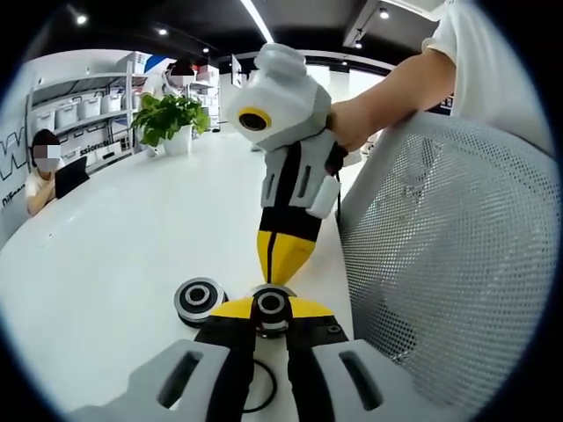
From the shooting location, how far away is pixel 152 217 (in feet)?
0.845

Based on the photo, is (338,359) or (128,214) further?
(128,214)

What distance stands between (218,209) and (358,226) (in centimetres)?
20.8

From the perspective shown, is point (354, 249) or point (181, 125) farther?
point (181, 125)

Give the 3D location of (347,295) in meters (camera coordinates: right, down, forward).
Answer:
(0.063, 0.075, 0.148)

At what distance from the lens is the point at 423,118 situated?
154mm

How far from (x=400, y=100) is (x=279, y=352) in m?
0.292

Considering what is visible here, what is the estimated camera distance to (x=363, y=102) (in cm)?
17.3

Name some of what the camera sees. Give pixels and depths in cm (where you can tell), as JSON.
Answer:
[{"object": "loose black rubber ring", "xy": [260, 389]}, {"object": "white table", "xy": [113, 265]}, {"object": "small metal wheel", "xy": [270, 304], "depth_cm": 12.6}]

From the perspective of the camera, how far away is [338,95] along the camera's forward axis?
4622 millimetres

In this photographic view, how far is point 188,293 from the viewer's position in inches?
4.91

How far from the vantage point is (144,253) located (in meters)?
0.184

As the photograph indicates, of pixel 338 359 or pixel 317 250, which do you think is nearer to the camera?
pixel 338 359

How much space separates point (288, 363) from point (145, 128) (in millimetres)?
886

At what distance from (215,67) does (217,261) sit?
237.55 inches

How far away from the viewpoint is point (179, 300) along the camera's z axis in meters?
0.119

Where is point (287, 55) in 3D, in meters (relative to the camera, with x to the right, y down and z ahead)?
(0.007, -0.117, 0.101)

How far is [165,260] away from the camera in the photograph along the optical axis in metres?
0.179
